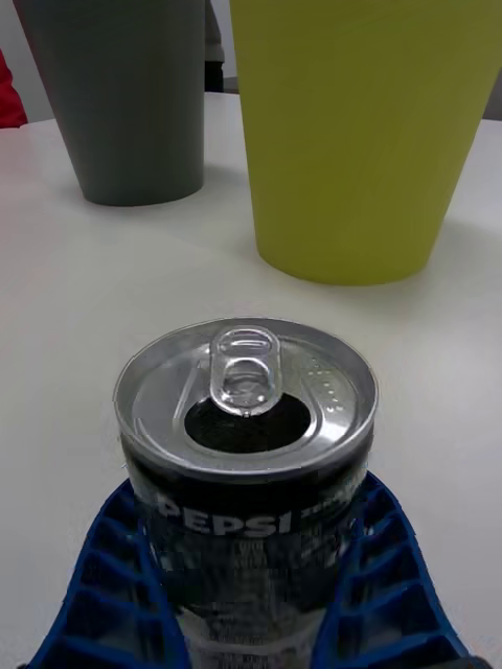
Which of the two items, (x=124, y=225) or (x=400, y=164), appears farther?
(x=124, y=225)

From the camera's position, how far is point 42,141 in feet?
2.57

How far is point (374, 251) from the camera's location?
0.986 feet

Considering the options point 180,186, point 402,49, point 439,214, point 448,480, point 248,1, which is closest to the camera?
point 448,480

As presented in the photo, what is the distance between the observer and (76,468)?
18.4 cm

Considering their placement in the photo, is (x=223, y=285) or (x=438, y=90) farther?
(x=223, y=285)

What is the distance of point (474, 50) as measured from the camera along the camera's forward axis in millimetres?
222

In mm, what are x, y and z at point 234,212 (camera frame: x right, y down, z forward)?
(-13, -139, 456)

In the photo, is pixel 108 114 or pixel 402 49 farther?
pixel 108 114

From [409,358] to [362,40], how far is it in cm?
17.7

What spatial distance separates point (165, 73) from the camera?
1.342 ft

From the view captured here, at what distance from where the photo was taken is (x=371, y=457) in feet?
0.62

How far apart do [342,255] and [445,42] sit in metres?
0.14

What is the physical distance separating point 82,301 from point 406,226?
0.797 feet

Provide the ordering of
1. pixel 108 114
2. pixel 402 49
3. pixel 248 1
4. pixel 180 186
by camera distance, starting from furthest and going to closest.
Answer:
pixel 180 186, pixel 108 114, pixel 248 1, pixel 402 49

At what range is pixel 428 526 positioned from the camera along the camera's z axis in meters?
0.16

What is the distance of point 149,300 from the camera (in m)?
0.31

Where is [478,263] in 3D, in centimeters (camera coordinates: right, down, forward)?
(19.3, -6.1, 34.0)

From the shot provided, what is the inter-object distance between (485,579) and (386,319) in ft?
0.56

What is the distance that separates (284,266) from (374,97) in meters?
0.14

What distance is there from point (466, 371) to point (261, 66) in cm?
22.3

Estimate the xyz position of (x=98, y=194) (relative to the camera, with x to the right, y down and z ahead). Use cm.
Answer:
(-17.4, -16.8, 48.0)

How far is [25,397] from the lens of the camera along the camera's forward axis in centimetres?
22.1
